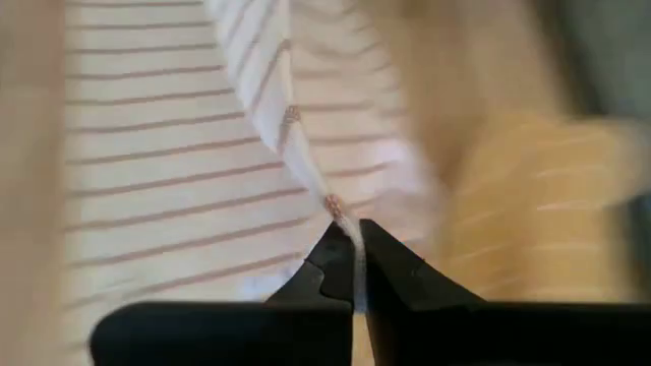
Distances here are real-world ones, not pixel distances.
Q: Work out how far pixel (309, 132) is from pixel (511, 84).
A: My estimate is 287 millimetres.
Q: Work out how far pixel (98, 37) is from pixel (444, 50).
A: My estimate is 417 millimetres.
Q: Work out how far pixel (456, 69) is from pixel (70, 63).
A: My estimate is 450 millimetres.
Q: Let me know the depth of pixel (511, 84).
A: I'd estimate 438 millimetres.
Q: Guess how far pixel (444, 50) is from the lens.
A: About 439 millimetres.
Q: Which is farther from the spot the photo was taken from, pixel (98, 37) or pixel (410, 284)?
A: Farther: pixel (98, 37)
